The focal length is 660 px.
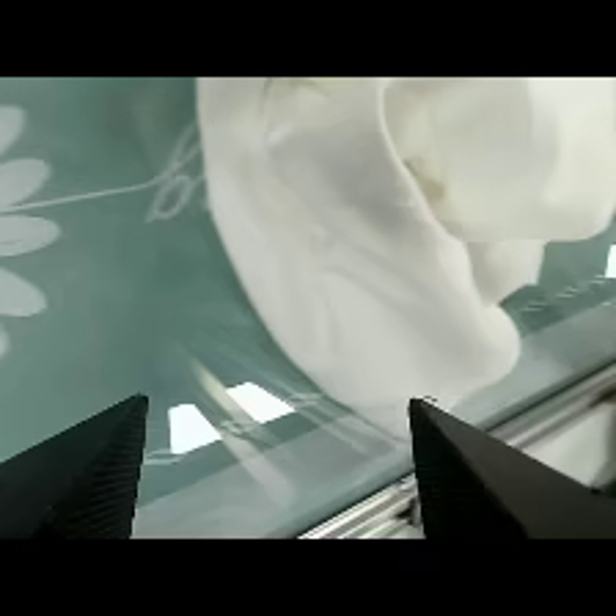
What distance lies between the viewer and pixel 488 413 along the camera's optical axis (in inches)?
15.51

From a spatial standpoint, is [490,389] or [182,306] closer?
[182,306]

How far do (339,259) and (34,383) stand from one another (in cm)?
14.2

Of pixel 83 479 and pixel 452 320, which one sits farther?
pixel 452 320

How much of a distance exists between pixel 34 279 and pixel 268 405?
11.8 centimetres

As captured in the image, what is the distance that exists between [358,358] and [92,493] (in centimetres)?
24.0

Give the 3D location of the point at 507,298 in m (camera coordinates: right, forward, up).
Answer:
(0.127, 0.382, 0.012)

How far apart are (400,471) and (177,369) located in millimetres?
155

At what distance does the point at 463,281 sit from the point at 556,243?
92 mm

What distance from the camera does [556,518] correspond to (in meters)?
0.08

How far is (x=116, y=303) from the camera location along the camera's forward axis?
9.74 inches

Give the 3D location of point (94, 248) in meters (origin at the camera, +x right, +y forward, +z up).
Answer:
(-0.069, 0.239, 0.025)

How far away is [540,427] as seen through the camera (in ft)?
1.39

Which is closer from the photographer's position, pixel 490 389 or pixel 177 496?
pixel 177 496

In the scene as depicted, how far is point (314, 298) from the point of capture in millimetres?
298

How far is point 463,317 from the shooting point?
13.71 inches

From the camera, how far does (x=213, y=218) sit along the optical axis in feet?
0.86

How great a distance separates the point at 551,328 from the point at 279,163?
0.23 m

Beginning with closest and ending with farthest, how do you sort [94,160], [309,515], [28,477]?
[28,477] → [94,160] → [309,515]

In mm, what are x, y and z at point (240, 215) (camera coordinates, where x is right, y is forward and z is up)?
(-19, 269, 42)

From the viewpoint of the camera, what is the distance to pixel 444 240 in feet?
1.07

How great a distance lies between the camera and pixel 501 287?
37.3cm

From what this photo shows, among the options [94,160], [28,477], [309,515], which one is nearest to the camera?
[28,477]
